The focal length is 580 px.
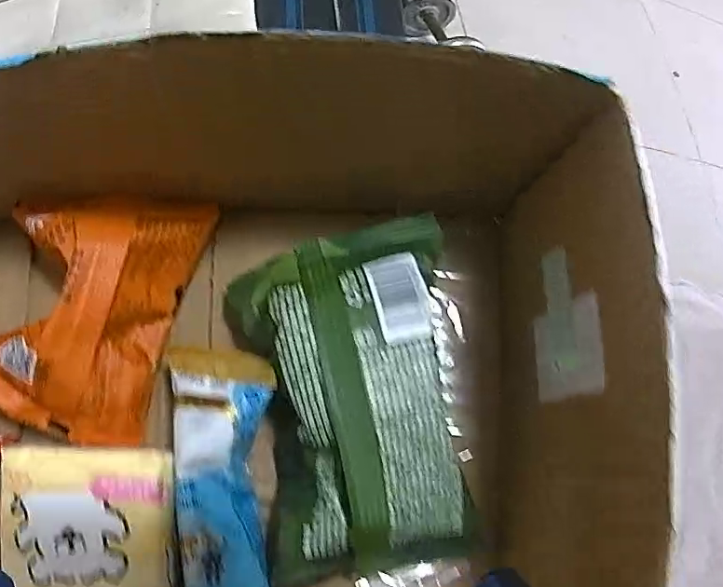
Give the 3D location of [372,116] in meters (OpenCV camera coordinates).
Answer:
(0.005, -0.054, 0.168)

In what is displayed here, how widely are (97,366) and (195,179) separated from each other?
76 mm

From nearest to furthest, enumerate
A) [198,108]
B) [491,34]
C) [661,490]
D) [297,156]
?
[661,490], [198,108], [297,156], [491,34]

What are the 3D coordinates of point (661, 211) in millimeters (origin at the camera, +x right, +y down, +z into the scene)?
(657, -204, 1130)

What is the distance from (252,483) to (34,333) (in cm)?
9.7

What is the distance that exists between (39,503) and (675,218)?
128.9cm

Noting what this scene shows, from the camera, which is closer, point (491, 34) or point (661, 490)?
point (661, 490)

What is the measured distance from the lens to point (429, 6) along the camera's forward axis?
110.4 centimetres

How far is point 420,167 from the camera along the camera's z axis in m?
0.200

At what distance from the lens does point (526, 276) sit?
211 millimetres

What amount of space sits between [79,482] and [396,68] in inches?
6.16

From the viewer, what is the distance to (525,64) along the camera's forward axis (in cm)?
14.2

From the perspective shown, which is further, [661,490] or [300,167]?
[300,167]

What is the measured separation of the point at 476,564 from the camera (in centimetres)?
20.6

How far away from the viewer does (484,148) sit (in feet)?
0.609

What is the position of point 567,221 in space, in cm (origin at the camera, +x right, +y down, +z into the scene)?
(6.8, -2.6, 18.0)

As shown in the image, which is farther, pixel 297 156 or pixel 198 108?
pixel 297 156

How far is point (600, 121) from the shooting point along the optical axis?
0.158 meters

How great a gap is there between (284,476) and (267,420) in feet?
0.075

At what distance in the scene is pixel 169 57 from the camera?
5.31 inches

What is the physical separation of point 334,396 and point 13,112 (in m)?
0.133

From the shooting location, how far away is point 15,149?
16.3cm

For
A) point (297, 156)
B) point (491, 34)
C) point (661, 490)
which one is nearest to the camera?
point (661, 490)
